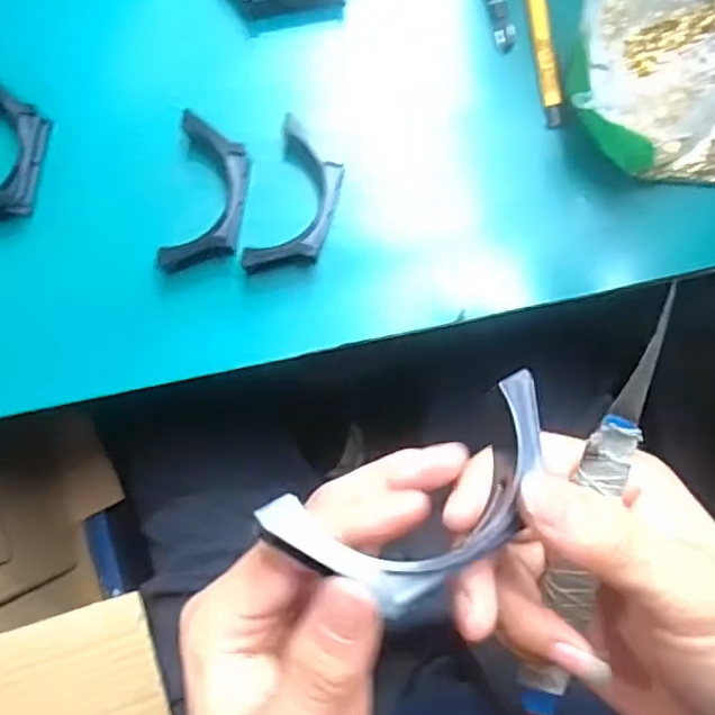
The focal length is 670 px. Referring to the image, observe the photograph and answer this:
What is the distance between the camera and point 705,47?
0.390m

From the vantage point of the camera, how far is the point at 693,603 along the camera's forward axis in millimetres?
183

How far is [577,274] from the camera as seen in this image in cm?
38.8

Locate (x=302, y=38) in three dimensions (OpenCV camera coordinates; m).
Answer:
(-0.034, -0.198, 0.418)

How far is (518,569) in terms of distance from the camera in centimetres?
22.0

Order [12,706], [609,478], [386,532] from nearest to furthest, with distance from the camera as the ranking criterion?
[386,532] < [609,478] < [12,706]

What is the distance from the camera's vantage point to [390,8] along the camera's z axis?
0.420 m

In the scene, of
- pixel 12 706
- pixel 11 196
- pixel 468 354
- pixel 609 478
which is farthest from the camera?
pixel 468 354

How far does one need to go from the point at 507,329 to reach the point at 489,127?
18.7 cm

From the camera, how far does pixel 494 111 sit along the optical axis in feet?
1.354

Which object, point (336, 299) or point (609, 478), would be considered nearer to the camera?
point (609, 478)

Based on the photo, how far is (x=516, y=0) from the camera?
0.408 meters

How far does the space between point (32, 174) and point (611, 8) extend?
0.350 meters

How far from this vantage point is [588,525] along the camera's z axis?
0.181m

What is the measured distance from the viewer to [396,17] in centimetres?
42.0

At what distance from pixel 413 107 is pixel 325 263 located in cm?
11.3

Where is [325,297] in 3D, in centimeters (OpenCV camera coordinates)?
(-1.9, -3.6, 40.6)

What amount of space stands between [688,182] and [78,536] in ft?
2.030

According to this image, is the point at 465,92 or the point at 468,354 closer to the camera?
the point at 465,92

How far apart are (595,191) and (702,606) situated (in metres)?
0.279

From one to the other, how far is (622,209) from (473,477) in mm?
255

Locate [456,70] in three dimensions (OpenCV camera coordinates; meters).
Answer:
(0.061, -0.177, 0.416)

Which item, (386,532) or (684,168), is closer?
(386,532)
